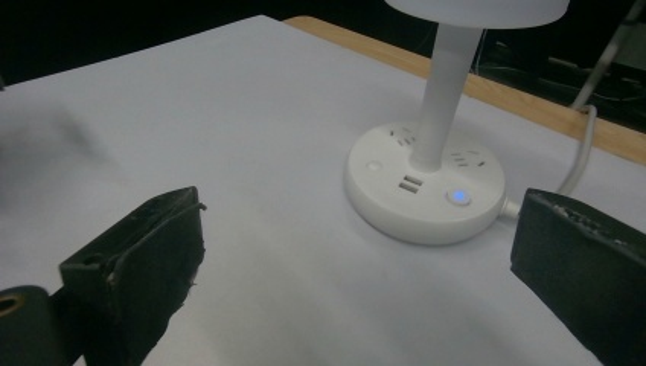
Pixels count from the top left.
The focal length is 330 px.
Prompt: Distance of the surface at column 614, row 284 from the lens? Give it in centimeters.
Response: Roughly 6.2 centimeters.

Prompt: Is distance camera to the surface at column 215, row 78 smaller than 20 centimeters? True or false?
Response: false

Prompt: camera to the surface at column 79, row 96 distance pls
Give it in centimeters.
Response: It's about 37.8 centimeters away.

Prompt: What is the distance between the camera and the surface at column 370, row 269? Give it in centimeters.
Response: Somewhere near 21.8 centimeters.

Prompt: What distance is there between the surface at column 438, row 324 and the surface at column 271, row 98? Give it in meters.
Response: 0.284 meters

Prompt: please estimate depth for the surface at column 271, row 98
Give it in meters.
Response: Its depth is about 0.376 meters.

